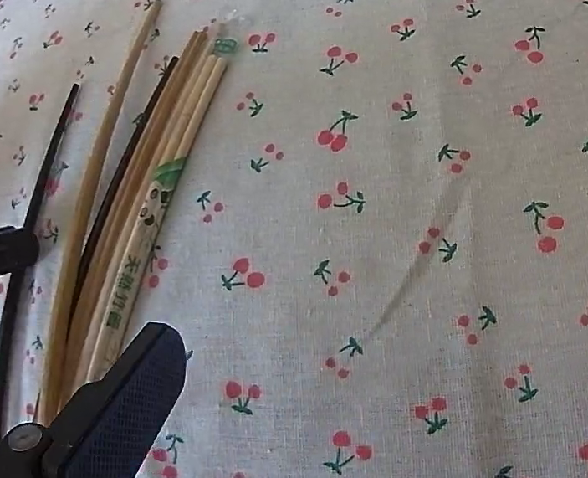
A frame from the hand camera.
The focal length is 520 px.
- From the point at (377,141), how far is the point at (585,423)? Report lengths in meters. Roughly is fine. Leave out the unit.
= 0.12
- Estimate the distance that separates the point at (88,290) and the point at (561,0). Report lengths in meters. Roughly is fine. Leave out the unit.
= 0.24
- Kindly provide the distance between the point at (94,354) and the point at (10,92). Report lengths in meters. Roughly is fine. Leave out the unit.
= 0.19
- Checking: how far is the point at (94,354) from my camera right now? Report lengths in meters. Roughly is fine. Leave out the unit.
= 0.20
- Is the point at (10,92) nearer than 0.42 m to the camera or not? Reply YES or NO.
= YES
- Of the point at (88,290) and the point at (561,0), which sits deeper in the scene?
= point at (88,290)
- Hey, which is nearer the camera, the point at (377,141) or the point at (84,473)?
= point at (84,473)
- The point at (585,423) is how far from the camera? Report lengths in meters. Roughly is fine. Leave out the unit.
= 0.13
